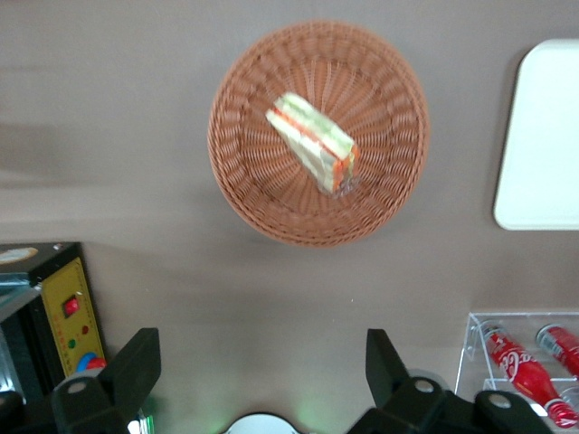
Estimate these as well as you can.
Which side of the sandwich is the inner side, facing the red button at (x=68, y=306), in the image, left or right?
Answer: Left
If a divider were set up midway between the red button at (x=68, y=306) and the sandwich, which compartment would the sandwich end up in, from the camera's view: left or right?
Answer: Right
